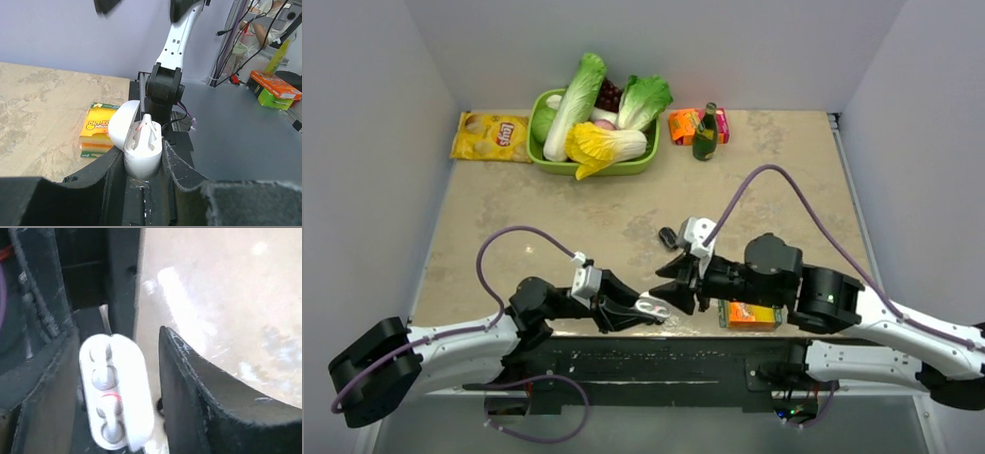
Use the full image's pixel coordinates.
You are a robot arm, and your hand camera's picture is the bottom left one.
Input: What's the straight-line gap from fingertip to the case @ (132, 388)?
Output: roughly 6.4 centimeters
